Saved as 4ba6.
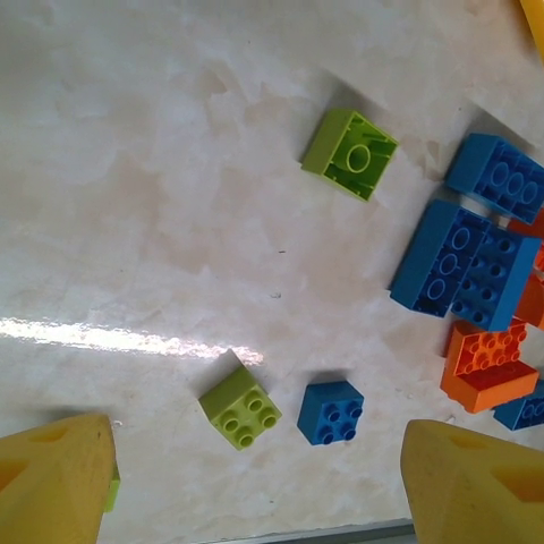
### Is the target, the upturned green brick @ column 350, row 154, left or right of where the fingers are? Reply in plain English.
My answer: right.

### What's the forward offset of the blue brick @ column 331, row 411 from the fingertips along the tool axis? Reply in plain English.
Close to 5.2 in.

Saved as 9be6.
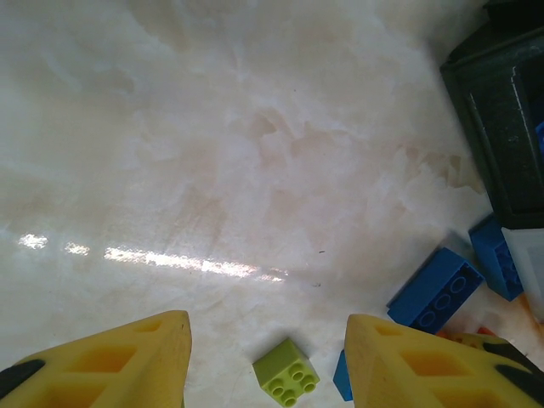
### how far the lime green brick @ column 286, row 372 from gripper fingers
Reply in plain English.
Approximately 5.5 in.

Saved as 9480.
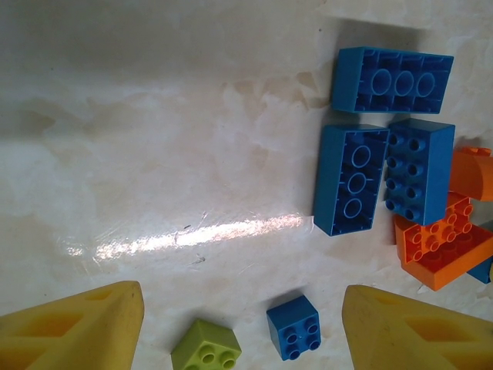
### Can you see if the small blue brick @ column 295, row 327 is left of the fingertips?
no

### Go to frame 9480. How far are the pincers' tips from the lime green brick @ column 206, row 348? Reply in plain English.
roughly 4.4 in

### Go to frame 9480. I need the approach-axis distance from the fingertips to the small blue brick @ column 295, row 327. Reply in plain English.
About 2.9 in, forward only.

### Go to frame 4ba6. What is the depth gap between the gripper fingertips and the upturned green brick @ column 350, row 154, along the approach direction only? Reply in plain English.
About 5.8 in along the axis.

